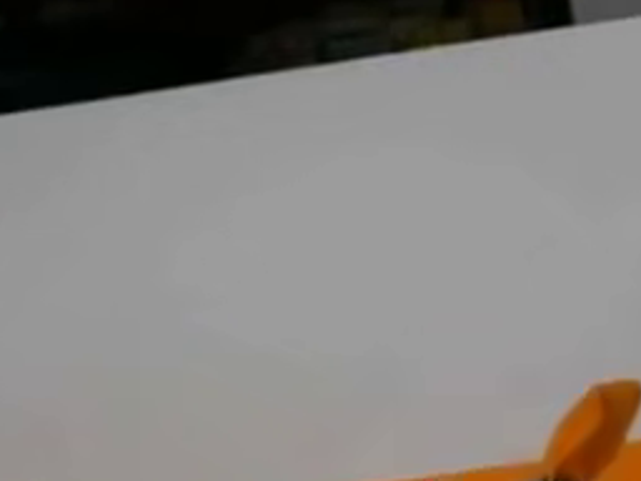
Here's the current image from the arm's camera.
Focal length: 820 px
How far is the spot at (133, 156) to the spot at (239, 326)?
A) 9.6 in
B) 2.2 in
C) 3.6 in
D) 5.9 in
A)
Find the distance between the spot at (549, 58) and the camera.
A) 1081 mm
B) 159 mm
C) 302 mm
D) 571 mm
D)
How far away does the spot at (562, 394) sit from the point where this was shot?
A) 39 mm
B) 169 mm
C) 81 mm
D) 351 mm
D)
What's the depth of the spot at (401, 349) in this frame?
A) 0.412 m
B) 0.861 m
A)
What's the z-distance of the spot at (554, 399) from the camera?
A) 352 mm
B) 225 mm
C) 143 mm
A)
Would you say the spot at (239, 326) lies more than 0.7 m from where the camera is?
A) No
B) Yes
A)
